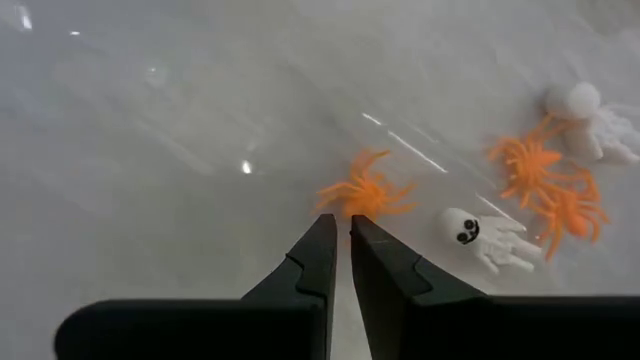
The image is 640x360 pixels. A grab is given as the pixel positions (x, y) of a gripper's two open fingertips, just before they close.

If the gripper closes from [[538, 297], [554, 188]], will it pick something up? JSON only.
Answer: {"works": false, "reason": "slips"}

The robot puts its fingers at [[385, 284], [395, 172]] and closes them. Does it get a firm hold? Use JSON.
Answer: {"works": false, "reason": "misses"}

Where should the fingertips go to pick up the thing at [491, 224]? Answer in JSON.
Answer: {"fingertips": [[478, 292], [495, 182]]}

